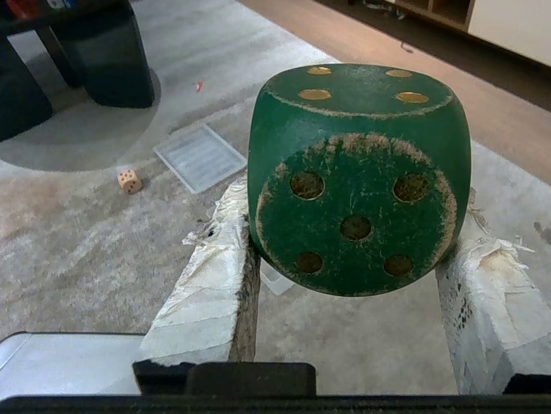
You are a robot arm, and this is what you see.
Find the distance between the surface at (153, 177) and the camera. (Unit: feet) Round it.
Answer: 4 feet
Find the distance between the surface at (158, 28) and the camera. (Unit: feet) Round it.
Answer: 6 feet
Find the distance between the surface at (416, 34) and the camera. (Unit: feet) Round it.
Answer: 5 feet
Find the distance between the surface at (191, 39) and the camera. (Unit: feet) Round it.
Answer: 6 feet
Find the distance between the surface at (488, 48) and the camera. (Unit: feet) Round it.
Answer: 5 feet
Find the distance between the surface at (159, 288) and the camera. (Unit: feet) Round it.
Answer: 3 feet
